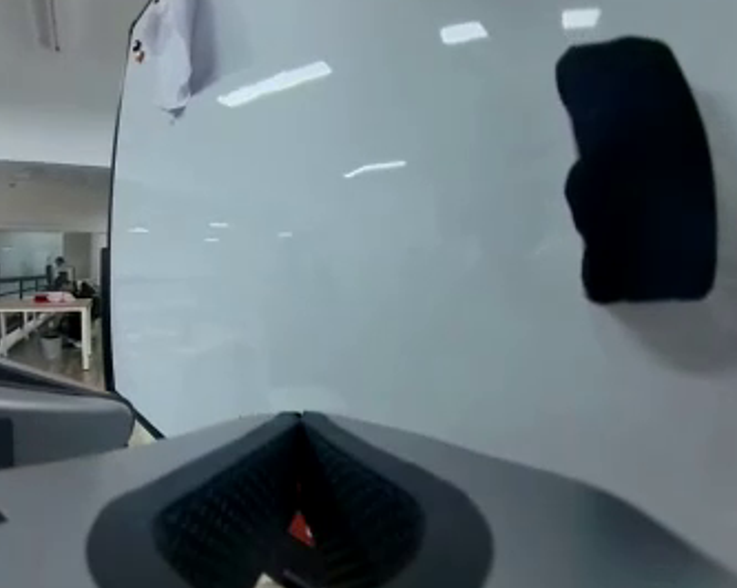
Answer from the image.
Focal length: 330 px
> Need to know if the spot at x=505, y=222 is further from the camera than the spot at x=116, y=429.
Options: No | Yes
Yes
> Are the camera and the spot at x=505, y=339 separated by more than 270 mm?
Options: Yes | No
No
> how far is it the spot at x=505, y=222 to the spot at x=505, y=339
Options: 19 mm | 64 mm | 35 mm
64 mm
> Could you check if the spot at x=552, y=54 is closer to the camera than 96 mm?
Options: Yes | No
No
> is the spot at x=151, y=215 nearer to camera compared to the spot at x=348, y=288
Options: No | Yes
No
> Straight-line distance, the spot at x=552, y=54 to the spot at x=518, y=403?
Options: 424 mm | 129 mm | 192 mm | 285 mm
192 mm
